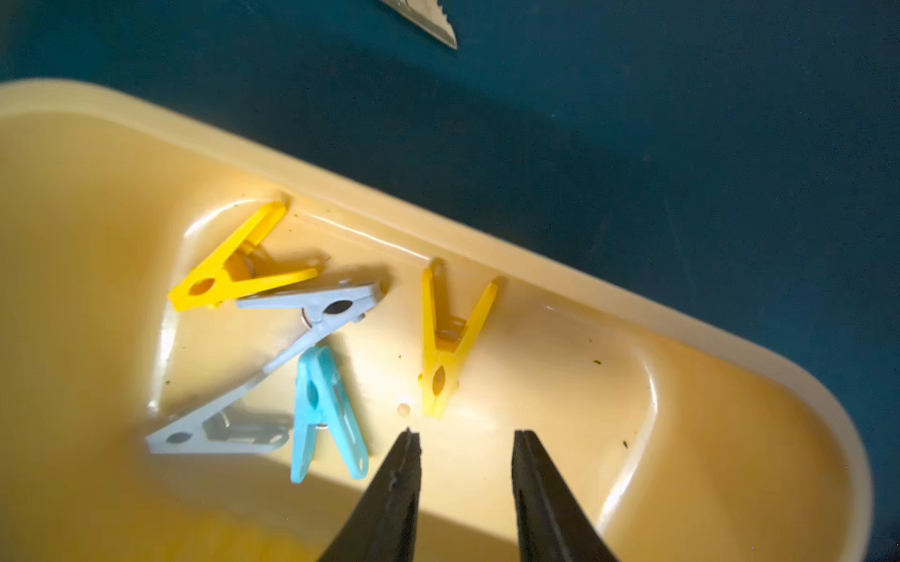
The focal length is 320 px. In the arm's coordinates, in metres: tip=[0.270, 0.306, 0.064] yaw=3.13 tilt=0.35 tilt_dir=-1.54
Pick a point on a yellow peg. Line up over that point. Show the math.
Yellow peg: at (444, 360)
Where the gripper would land: (463, 388)
Gap right in the image ≈ -0.009 m
Gap up in the image ≈ 0.016 m
Image right, in the arm's axes = (cos(yaw), sin(yaw)) = (cos(3.13), sin(3.13)) = (-1.000, 0.012)
Image up, in the arm's axes = (-sin(yaw), cos(yaw)) = (-0.012, -1.000)
Move = gap right × image right + gap up × image up = -0.009 × (-1.000, 0.012) + 0.016 × (-0.012, -1.000) = (0.009, -0.016) m
New position = tip + move = (0.270, 0.306) + (0.009, -0.016) = (0.279, 0.290) m
Distance to move = √(0.009² + (-0.016)²) = 0.018 m
Lined up to begin with (within 0.02 m)? 0.018 < 0.02, so yes
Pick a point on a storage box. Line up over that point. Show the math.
Storage box: at (706, 462)
Where the gripper would land: (463, 388)
Gap right in the image ≈ 0.094 m
Gap up in the image ≈ -0.018 m
Image right, in the arm's axes = (cos(yaw), sin(yaw)) = (cos(3.13), sin(3.13)) = (-1.000, 0.012)
Image up, in the arm's axes = (-sin(yaw), cos(yaw)) = (-0.012, -1.000)
Move = gap right × image right + gap up × image up = 0.094 × (-1.000, 0.012) + (-0.018) × (-0.012, -1.000) = (-0.094, 0.019) m
New position = tip + move = (0.270, 0.306) + (-0.094, 0.019) = (0.176, 0.325) m
Distance to move = √((-0.094)² + 0.019²) = 0.096 m
Lined up to begin with (within 0.02 m)? 0.096 ≥ 0.02, so no
